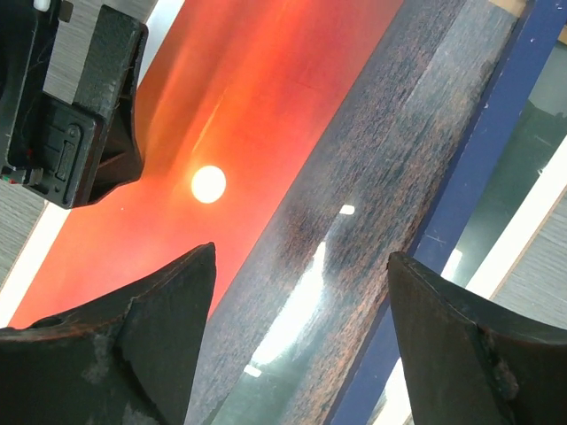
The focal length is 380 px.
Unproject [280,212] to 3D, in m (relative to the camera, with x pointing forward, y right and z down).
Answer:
(0.266, -0.002, 0.000)

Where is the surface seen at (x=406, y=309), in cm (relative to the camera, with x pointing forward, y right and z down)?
(11.9, 3.9, 3.1)

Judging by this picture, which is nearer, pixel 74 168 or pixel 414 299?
pixel 414 299

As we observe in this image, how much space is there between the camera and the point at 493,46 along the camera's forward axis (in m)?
0.237

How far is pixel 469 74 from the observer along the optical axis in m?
0.240

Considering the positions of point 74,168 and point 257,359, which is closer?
point 74,168

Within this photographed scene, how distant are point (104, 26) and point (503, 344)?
0.684 ft

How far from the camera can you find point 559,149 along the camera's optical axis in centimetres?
23.2

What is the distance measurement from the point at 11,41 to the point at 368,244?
217 millimetres

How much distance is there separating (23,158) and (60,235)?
119 mm

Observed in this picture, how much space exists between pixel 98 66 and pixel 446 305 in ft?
0.627

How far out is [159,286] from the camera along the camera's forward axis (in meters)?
0.102

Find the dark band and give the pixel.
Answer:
[391,160]

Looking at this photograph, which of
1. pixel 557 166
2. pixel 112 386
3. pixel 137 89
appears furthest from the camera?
pixel 137 89

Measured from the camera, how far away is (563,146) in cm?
23.2

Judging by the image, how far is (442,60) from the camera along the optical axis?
0.243m

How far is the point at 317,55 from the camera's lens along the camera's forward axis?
0.846 ft

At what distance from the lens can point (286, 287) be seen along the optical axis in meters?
0.267
